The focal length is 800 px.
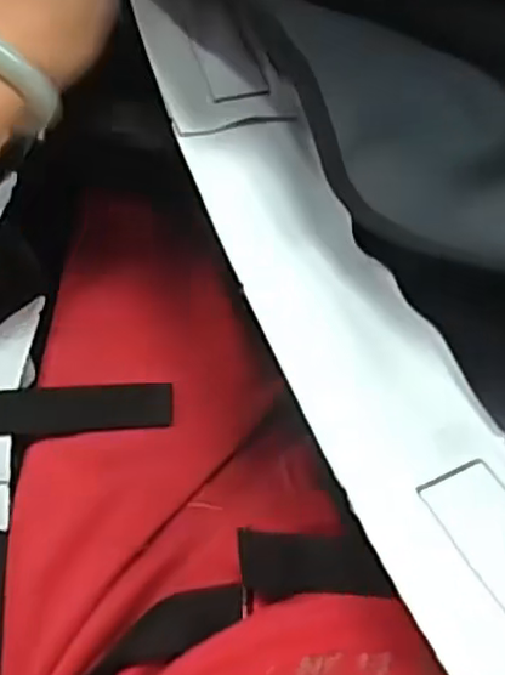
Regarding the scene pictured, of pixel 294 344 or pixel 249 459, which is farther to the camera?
pixel 249 459

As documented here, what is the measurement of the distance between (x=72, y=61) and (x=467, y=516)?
0.817 ft

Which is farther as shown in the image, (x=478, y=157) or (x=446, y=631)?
(x=478, y=157)

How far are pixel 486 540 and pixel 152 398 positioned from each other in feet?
0.680

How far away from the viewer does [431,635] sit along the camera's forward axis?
11.00 inches

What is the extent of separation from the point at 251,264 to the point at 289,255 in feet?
0.072

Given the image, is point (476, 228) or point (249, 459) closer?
point (476, 228)

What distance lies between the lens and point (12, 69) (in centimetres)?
32.7

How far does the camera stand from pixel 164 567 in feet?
1.308

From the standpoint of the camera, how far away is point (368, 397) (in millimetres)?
337

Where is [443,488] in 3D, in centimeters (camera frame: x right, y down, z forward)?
(7.5, 5.8, 31.8)

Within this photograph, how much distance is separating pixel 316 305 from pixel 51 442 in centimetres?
17.0

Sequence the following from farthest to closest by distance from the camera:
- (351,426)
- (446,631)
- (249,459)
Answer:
1. (249,459)
2. (351,426)
3. (446,631)

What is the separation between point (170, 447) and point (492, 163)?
0.222 meters

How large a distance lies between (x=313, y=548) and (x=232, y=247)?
0.437ft

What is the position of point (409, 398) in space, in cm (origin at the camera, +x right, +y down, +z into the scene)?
(6.6, 2.5, 33.9)

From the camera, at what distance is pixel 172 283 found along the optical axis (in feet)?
1.601

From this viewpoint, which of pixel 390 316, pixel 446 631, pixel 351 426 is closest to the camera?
pixel 446 631

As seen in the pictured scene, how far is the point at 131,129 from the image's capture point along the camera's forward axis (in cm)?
48.1

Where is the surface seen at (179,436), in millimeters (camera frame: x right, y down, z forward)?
(-39, 51, 436)

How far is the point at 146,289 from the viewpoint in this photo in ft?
1.602

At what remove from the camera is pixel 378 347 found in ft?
1.151

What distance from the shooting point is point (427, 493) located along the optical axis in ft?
1.040
